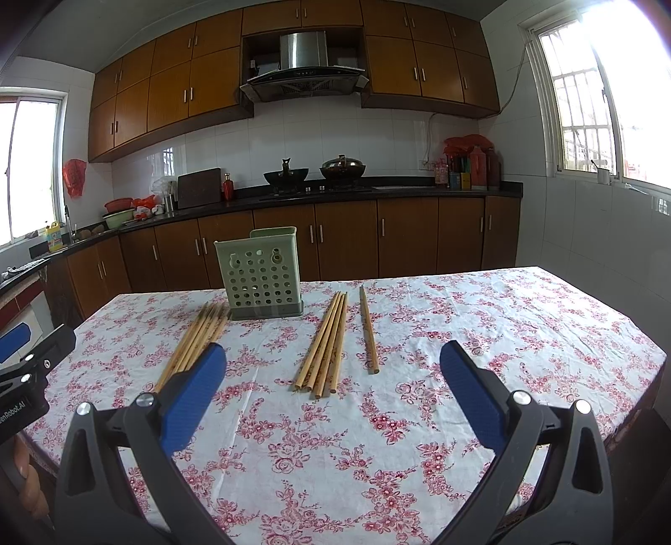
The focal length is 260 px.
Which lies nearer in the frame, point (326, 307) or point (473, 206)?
point (326, 307)

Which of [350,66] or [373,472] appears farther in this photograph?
[350,66]

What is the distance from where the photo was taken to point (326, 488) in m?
0.15

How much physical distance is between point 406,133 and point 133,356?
2.25 metres

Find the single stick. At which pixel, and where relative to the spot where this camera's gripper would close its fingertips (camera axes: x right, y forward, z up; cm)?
(368, 330), offset (4.9, 24.9, -4.9)

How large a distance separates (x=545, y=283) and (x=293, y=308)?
59.5cm

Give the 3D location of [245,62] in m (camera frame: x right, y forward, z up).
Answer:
(-0.674, 1.379, 1.607)

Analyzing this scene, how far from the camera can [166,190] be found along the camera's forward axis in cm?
181.0

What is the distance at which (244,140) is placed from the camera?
71.75 inches

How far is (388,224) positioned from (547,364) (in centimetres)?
138.7

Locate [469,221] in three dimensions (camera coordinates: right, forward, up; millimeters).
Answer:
(924, 1578, 354)

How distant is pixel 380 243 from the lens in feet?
5.25

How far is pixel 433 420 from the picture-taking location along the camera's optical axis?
0.700 ft

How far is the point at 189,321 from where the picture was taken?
42.1 cm

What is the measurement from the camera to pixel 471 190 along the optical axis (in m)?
1.60

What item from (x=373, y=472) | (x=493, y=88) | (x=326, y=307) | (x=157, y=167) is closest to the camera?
(x=373, y=472)

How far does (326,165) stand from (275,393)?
5.362ft

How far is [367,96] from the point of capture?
62.08 inches
